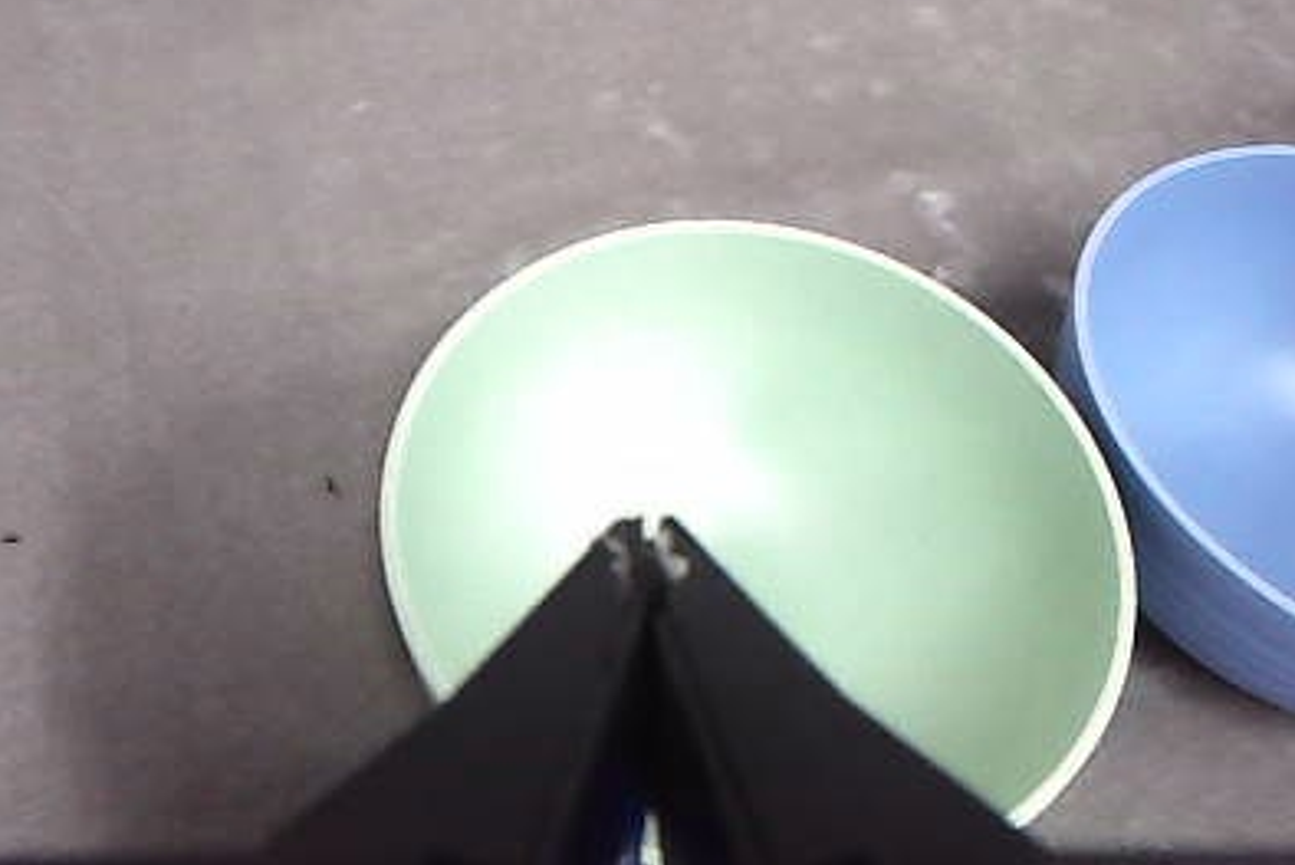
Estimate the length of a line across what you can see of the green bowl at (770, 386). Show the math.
Real size ≈ 14.9 cm
Edges: (403, 414), (1131, 574)
Apparent size = √((1131 − 403)² + (574 − 414)²) = 745 px
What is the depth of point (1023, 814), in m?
0.264
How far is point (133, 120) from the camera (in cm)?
44.5
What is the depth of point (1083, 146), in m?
0.491
